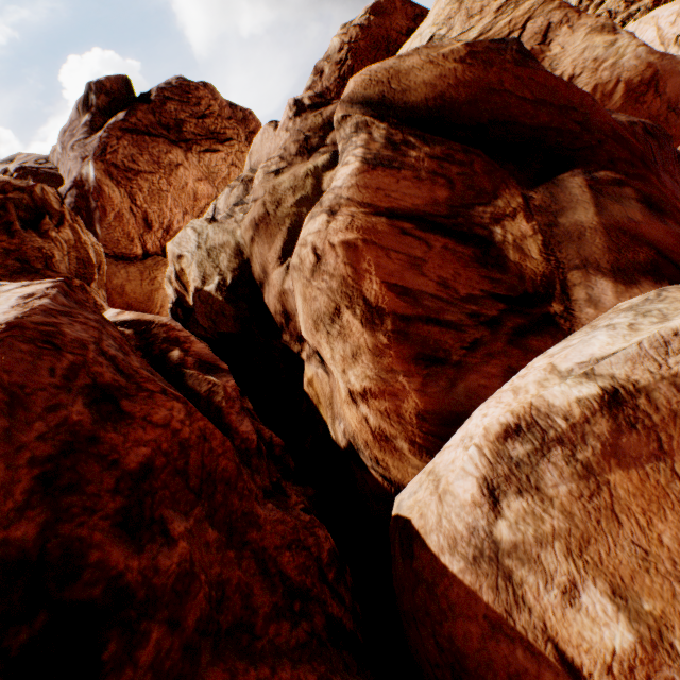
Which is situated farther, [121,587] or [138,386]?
[138,386]

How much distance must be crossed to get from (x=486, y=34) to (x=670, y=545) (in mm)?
40761

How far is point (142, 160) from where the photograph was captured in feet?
83.8

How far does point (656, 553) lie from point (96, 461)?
4316 mm

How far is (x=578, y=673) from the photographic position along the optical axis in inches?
102

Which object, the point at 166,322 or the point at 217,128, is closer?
the point at 166,322

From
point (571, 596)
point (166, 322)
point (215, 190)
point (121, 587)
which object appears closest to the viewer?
point (121, 587)

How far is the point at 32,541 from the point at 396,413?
4210 millimetres

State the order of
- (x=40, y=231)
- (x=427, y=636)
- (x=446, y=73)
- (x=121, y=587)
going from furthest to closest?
1. (x=40, y=231)
2. (x=446, y=73)
3. (x=427, y=636)
4. (x=121, y=587)

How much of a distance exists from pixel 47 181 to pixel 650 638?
122 feet

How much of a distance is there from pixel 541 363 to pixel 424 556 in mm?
2328

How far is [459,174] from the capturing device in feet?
23.6

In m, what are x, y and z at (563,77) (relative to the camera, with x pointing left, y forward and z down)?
(-17.49, 26.59, -20.57)

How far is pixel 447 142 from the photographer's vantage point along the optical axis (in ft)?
23.8

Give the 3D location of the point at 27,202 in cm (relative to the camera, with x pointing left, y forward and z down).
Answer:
(869, 945, -382)

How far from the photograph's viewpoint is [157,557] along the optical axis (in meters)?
2.58

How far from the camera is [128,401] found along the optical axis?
126 inches

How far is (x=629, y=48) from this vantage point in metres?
24.7

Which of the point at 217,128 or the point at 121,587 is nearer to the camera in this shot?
the point at 121,587

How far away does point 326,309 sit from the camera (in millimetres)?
5887

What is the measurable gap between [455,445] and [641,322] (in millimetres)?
2028

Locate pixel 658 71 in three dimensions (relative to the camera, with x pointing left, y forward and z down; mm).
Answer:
(-22521, 24062, -18987)

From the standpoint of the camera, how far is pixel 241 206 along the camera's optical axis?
13320 millimetres
